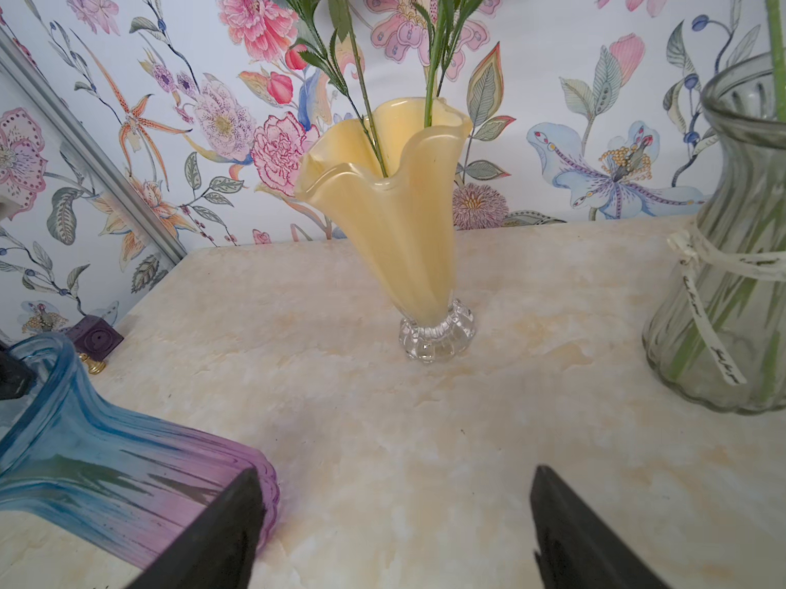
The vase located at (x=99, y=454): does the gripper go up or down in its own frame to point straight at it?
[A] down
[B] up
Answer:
[A] down
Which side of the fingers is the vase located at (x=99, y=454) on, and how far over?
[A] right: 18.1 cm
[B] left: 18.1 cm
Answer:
[B] left: 18.1 cm
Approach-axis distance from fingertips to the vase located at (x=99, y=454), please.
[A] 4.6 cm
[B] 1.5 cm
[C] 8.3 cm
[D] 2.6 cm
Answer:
[C] 8.3 cm
